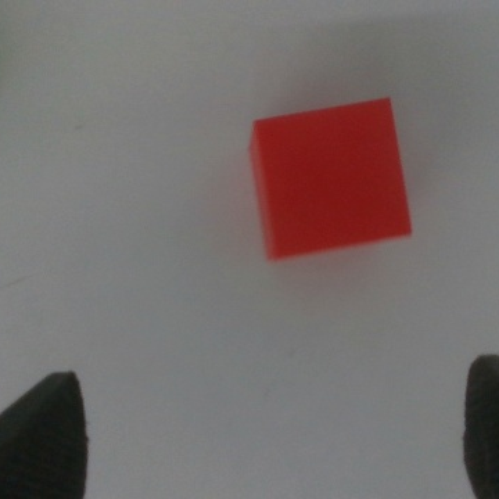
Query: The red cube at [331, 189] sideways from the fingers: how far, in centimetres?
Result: Right: 2.1 cm.
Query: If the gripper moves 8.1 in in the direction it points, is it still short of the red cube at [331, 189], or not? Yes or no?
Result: No.
